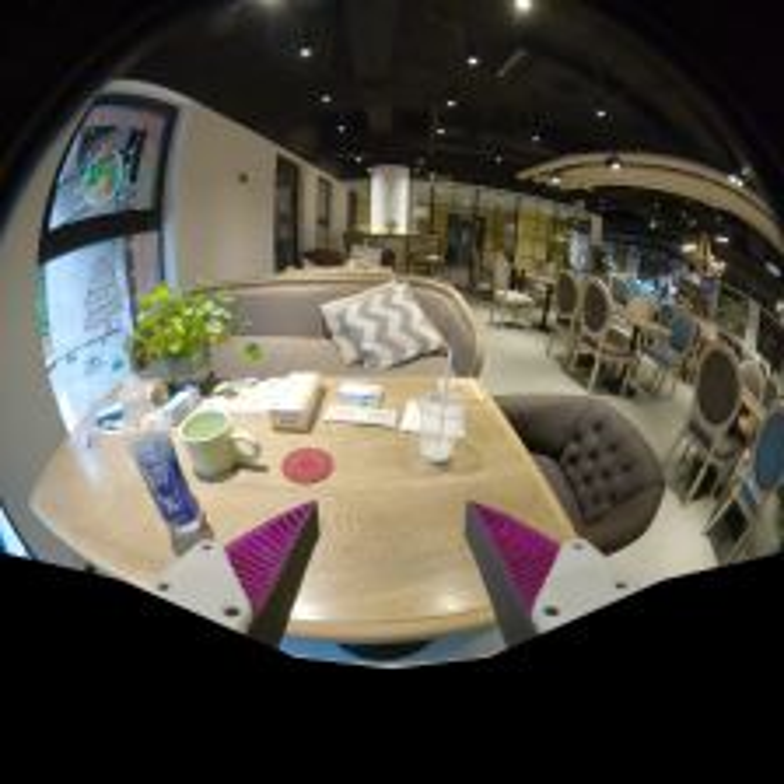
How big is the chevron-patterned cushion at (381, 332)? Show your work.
True size ≈ 35.5 cm
Edge pixels: (354, 344), (422, 315)
Apparent size = √((422 - 354)² + (344 - 315)²) = 74 px
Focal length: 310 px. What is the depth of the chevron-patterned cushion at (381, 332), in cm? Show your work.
Distance from the camera = focal length · true size / apparent size = 310 · 35.5 / 74 = 148.7 cm
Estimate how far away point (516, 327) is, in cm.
401.5
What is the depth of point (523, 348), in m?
3.24
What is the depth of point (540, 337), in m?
3.67
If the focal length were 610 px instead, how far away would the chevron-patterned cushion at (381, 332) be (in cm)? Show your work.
Distance from the camera = focal length · true size / apparent size = 610 · 35.5 / 74 = 292.6 cm
